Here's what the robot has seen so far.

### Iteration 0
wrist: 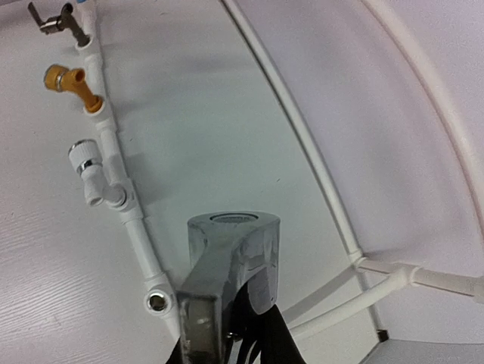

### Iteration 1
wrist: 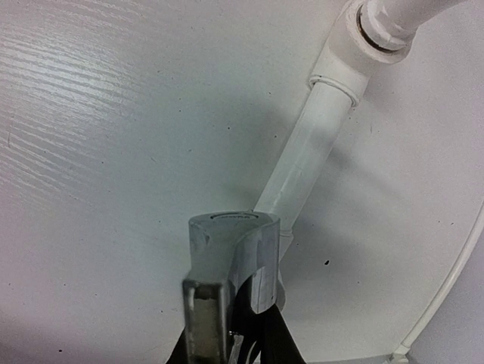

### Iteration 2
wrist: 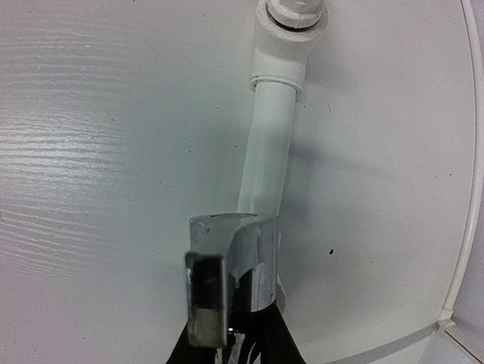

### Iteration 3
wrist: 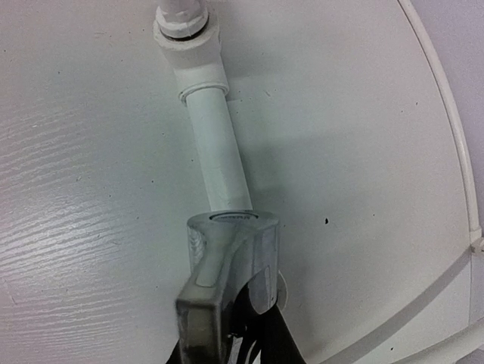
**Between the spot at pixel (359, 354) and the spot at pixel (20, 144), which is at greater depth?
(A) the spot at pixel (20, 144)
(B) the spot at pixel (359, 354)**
B

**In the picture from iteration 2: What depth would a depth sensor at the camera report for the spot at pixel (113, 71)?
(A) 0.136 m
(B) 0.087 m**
A

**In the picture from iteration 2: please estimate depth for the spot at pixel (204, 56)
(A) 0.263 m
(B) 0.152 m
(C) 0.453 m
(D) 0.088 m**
B

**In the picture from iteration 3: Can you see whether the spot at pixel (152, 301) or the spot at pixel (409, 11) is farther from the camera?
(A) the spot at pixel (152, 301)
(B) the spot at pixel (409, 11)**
B

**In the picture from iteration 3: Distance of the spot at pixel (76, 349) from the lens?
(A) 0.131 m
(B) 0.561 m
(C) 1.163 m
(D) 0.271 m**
A

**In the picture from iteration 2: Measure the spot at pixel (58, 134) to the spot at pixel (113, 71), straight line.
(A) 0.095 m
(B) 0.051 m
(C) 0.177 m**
B

